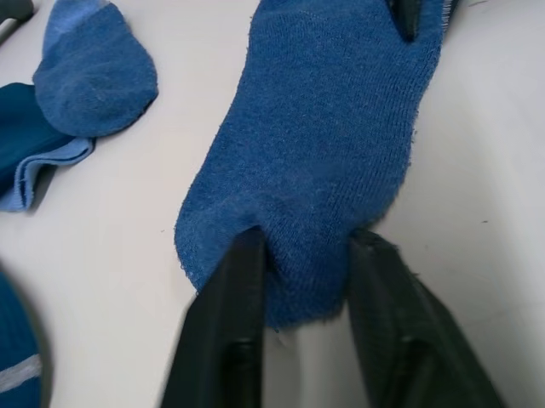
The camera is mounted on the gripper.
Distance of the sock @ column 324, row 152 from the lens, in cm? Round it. 11 cm
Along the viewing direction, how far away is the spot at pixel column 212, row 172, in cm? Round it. 13 cm
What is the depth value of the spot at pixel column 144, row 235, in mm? 141 mm
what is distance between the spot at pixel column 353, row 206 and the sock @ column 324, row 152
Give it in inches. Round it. 1 in
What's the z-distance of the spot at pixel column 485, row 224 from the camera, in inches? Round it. 3 in
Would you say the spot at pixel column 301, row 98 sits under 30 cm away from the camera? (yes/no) Yes
